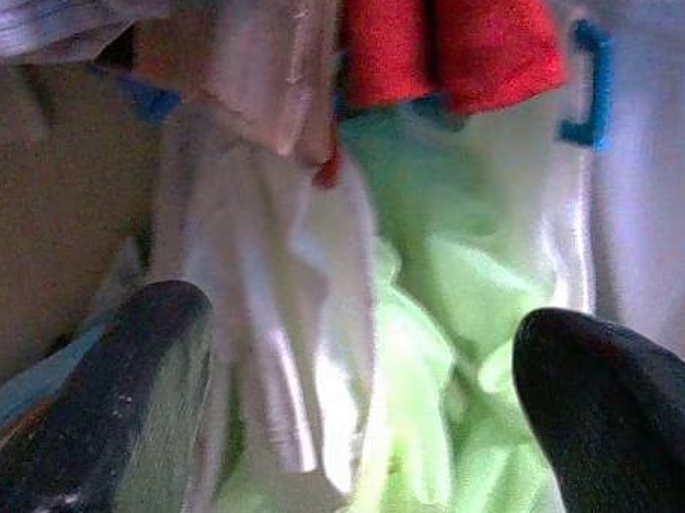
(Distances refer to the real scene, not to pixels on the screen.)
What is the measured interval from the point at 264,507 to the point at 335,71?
0.257 m

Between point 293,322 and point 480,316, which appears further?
point 480,316

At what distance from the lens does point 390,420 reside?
0.242 m

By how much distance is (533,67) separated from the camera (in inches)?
6.04

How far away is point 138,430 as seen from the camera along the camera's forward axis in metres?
0.063

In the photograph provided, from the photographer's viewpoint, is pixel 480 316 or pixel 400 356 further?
pixel 480 316

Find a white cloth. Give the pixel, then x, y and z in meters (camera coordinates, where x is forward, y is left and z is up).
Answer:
(279, 331), at (0.250, 0.026, -0.031)

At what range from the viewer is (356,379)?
245 millimetres

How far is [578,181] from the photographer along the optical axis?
0.958 ft

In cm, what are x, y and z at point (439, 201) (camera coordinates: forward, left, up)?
(33.7, -5.3, 3.0)

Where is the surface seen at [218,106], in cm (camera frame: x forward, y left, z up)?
(19.5, 3.9, 4.7)

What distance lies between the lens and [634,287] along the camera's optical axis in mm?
314

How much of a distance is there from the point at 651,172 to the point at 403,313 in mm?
147

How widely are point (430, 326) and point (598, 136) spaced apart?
110 millimetres

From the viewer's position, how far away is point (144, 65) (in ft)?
0.748

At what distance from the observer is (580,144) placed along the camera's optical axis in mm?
278

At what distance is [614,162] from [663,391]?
0.281 metres

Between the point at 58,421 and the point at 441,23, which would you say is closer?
the point at 58,421
